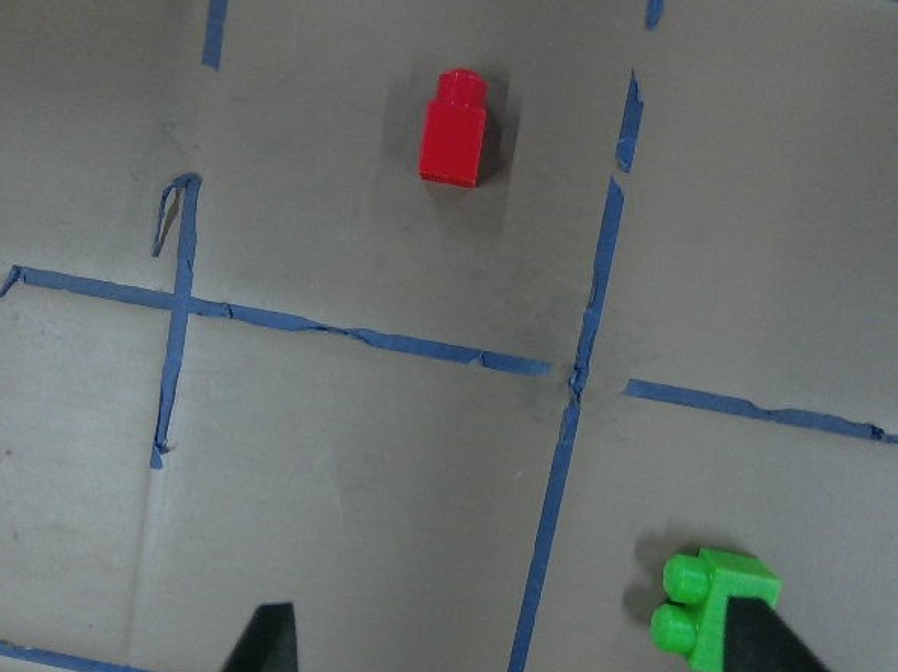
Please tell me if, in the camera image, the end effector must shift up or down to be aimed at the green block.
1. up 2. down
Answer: 2
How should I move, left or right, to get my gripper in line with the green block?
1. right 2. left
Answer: 1
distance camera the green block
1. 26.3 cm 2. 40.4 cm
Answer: 2
